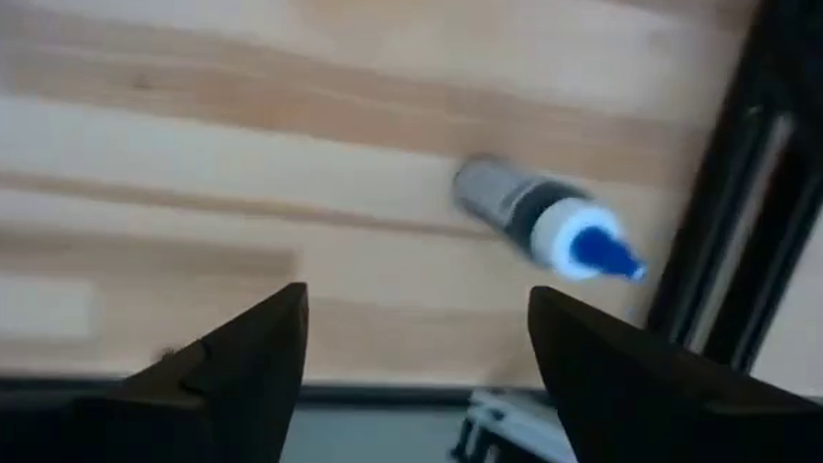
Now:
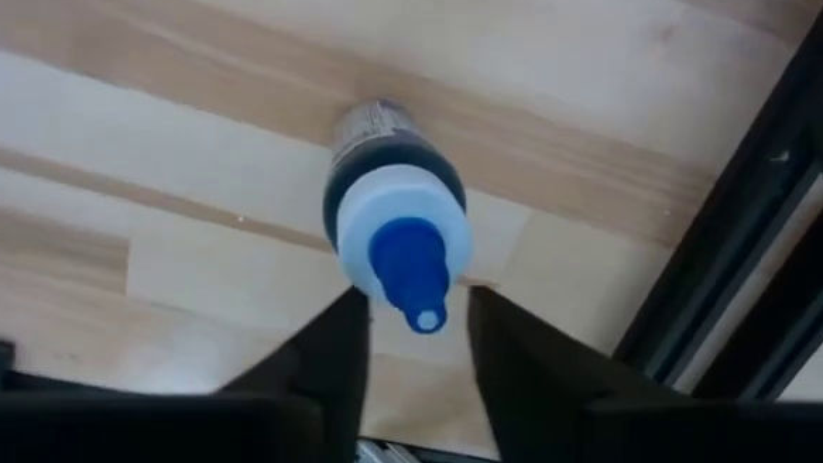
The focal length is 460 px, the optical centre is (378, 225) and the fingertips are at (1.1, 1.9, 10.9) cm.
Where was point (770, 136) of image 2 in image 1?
[743, 97]
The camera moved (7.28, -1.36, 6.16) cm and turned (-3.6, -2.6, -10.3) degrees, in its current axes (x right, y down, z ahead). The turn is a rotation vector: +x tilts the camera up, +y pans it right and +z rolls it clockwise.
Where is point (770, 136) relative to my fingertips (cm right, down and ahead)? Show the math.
In image 1: (743, 97)
Lens distortion: small, but the parallax is too slight for a reliable depth
Estimated depth ≈ 18.4 cm
Right of the camera ≈ 15.9 cm
Down from the camera ≈ -3.6 cm
Offset = (right, down, depth) − fingertips = (15.9, -3.6, 18.4) − (1.1, 1.9, 10.9) = (14.8, -5.5, 7.5) cm
Between the fingers? no
